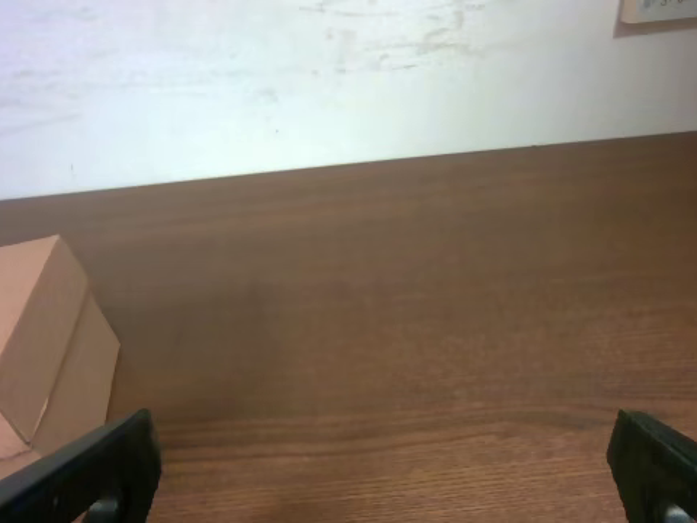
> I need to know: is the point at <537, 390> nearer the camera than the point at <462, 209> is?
Yes
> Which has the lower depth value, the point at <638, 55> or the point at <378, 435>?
point at <378, 435>
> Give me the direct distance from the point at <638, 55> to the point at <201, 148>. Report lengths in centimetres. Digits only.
55.7
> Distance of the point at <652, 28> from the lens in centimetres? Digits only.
53.0
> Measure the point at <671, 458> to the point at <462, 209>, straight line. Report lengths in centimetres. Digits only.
43.0
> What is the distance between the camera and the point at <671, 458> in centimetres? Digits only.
7.2
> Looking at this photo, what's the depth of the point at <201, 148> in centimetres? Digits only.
61.1
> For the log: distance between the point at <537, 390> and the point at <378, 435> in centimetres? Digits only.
10.5
